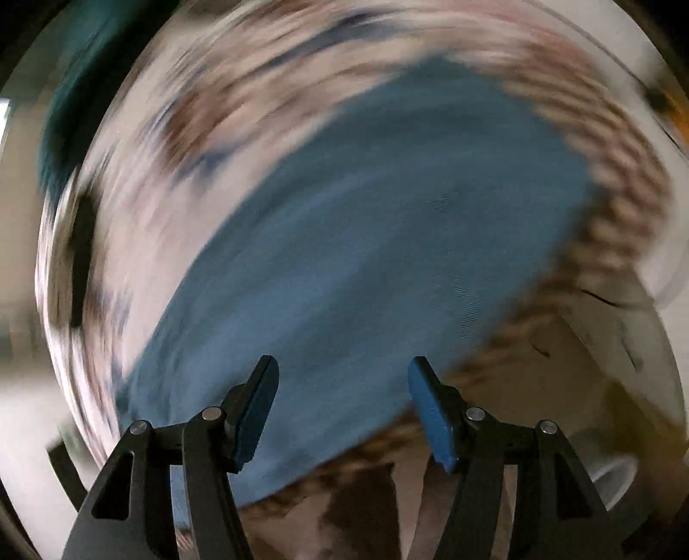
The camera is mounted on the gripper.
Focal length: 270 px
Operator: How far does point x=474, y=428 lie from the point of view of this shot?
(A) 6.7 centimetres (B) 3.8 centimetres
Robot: A
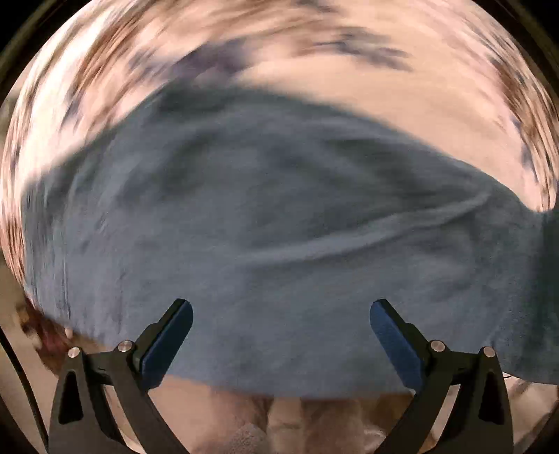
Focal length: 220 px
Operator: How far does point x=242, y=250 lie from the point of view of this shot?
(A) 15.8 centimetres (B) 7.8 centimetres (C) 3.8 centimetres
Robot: A
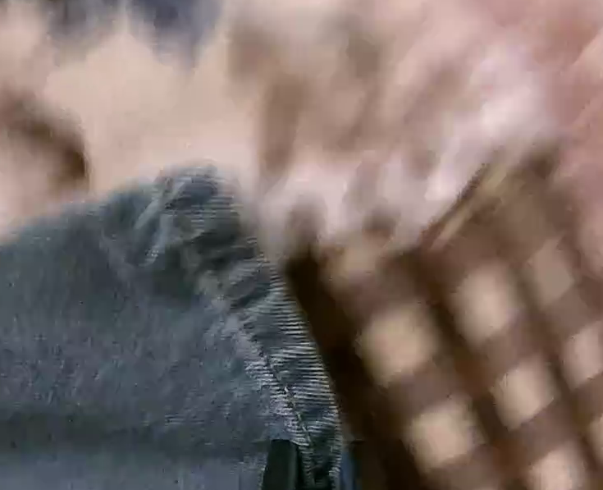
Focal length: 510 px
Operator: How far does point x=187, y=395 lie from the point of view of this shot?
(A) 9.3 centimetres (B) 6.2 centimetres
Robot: A
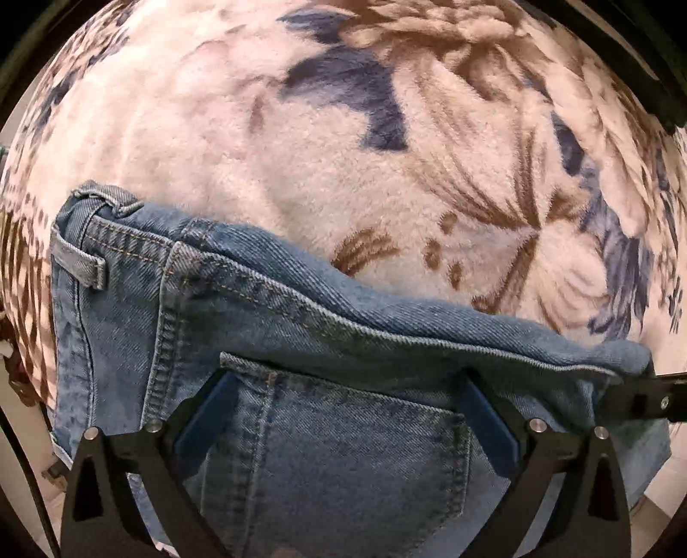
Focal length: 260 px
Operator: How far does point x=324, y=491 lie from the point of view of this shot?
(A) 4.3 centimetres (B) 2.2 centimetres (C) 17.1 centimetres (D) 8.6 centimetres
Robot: D
